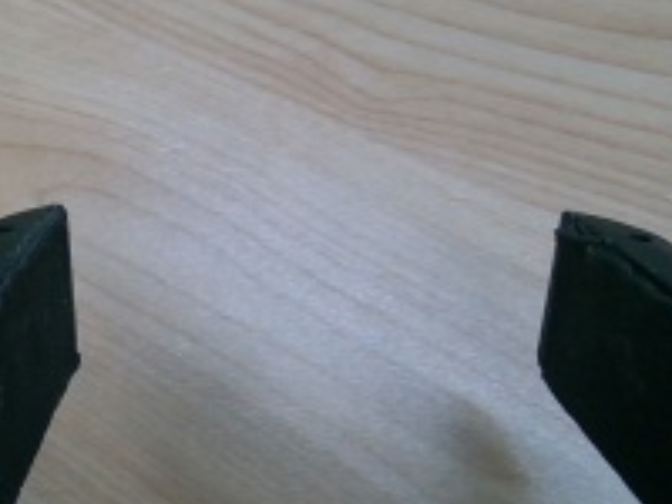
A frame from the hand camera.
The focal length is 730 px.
Straight-line distance, the spot at 260,421 to the spot at 5,428? (in centimeters) 5.3 centimeters.
Straight-line distance, the spot at 300,418 to the spot at 31,455? (in centimeters) 5.0 centimeters.
Straight-line distance, the spot at 89,199 to the spot at 509,263? (in centimeters) 8.2 centimeters.
distance from camera to the spot at 509,263? (in centimeters) 13.8 centimeters.
What's the depth of the spot at 5,428 in this frame? (in centimeters) 7.2 centimeters.
Quick one: the spot at 270,277 or the spot at 31,455, which is farther out from the camera? The spot at 270,277.
depth from camera for the spot at 300,418
(in centimeters) 12.1 centimeters.
